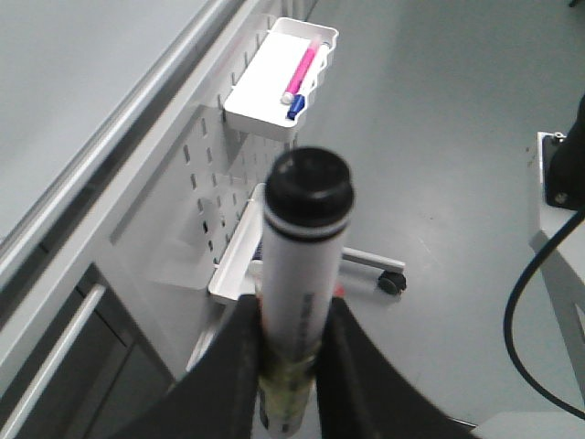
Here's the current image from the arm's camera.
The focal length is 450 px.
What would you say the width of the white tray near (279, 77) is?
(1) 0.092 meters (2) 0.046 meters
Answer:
(1) 0.092 meters
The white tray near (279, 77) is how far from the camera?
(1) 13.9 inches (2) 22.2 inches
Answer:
(2) 22.2 inches
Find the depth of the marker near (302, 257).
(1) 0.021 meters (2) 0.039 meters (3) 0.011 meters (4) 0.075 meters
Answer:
(4) 0.075 meters
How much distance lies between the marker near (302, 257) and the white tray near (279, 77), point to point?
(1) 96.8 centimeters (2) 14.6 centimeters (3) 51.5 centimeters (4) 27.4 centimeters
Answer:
(3) 51.5 centimeters
